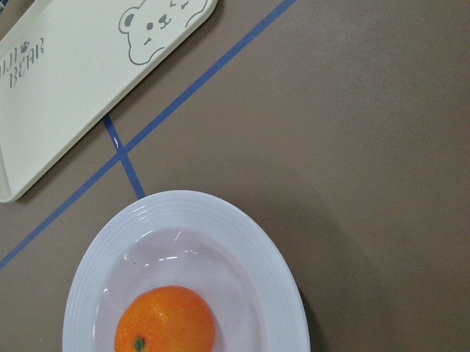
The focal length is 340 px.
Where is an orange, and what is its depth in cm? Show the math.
Pixel: (169, 319)
Edge pixels: (120, 319), (212, 319)
Span in pixels = 212 - 120 = 92 px
Actual span ≈ 6.8 cm
Depth = focal length · actual span / span in pixels = 340 · 6.8 / 92 = 25.1 cm
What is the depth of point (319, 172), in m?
0.27
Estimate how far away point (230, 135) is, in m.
0.31
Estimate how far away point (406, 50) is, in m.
0.26
